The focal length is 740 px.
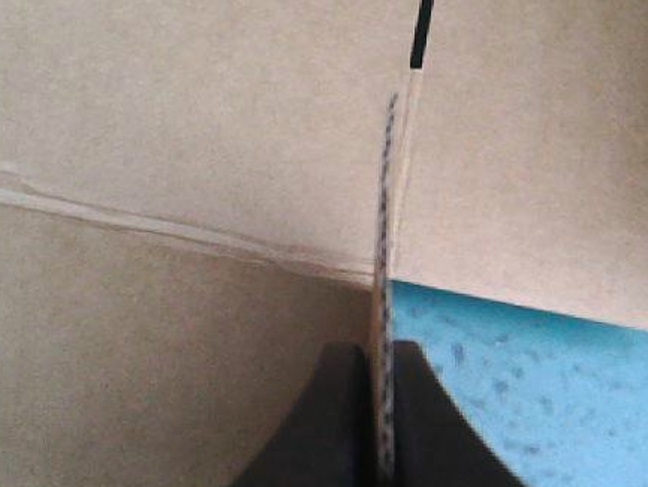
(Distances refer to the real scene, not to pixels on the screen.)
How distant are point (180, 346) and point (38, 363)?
0.115 ft

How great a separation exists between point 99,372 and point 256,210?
60 mm

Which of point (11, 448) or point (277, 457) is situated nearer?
point (277, 457)

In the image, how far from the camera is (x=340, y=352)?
0.114 m

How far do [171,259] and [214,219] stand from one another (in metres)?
0.017

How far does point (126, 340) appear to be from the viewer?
0.659ft

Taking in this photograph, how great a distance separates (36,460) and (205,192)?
80 millimetres

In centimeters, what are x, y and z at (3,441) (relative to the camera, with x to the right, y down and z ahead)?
(-7.9, 4.8, 19.2)

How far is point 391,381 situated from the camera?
10.4 centimetres

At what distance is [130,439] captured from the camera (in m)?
0.198

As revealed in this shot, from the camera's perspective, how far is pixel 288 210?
0.217 meters

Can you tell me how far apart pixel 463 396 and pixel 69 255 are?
4.59 inches

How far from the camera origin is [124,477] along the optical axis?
19.6cm

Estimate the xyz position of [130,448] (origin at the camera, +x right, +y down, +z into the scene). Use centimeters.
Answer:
(-4.9, 5.2, 19.8)

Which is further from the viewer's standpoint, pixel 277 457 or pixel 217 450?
pixel 217 450

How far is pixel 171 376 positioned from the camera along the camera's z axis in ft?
0.663

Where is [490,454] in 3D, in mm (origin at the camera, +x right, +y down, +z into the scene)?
(19, 24, 86)

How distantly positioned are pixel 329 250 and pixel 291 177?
0.024 meters

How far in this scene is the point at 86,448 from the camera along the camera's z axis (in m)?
0.195

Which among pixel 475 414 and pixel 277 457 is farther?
pixel 475 414

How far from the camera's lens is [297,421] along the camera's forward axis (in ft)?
0.308
